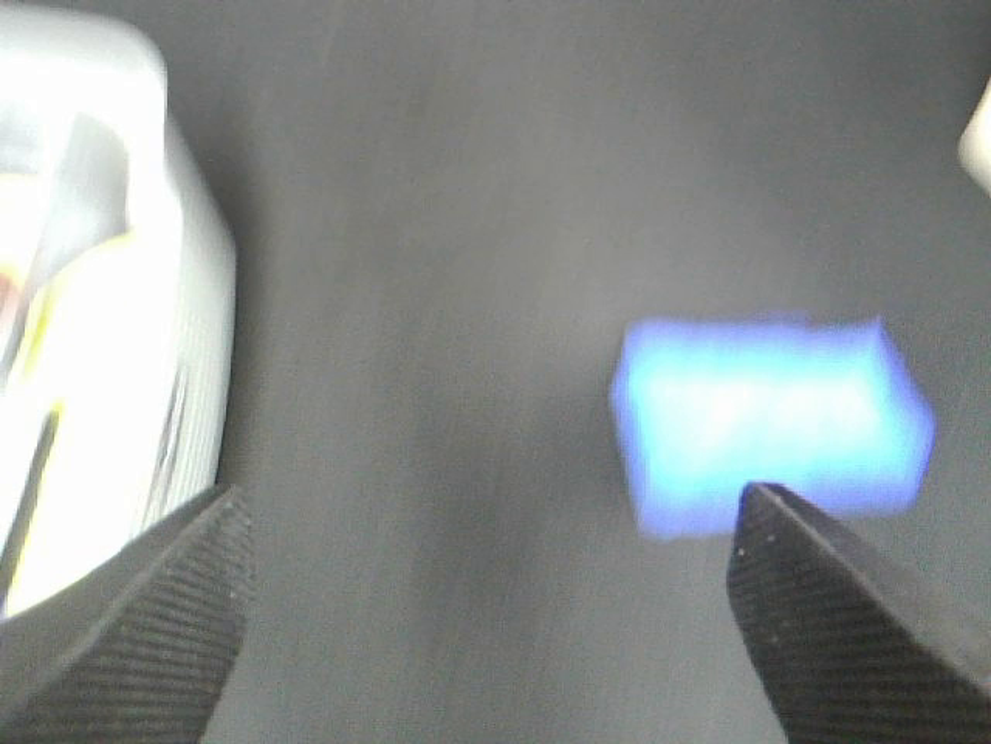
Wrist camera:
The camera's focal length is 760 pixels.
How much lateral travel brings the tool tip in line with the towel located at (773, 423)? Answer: 19.2 cm right
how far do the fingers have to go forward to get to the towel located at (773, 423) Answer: ~35.4 cm
